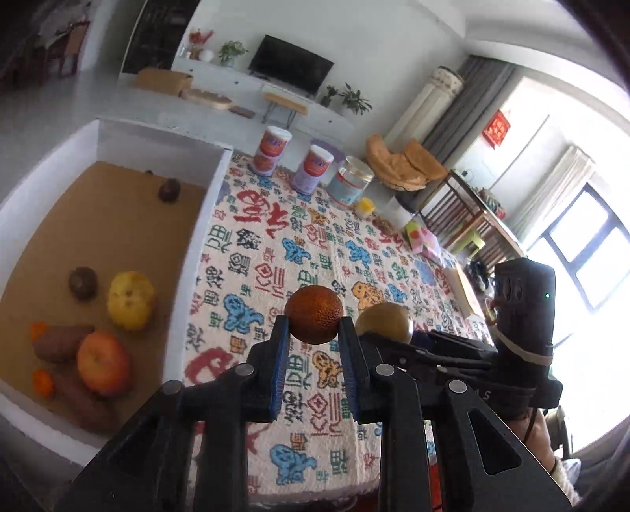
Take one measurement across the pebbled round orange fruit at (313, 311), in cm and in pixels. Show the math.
Real size: about 3.2 cm
Endpoints: (306, 286), (323, 343)
Apparent size = sqrt((323 - 306)^2 + (343 - 286)^2) = 59 px
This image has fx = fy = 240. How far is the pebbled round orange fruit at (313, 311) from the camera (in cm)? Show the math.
Distance from the camera = focal length * real size / apparent size = 240 * 3.2 / 59 = 13.0 cm
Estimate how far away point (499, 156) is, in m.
2.052
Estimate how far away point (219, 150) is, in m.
0.379
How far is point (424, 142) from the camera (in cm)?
244.9
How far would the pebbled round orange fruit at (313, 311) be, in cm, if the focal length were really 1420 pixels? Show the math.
Distance from the camera = focal length * real size / apparent size = 1420 * 3.2 / 59 = 77.0 cm
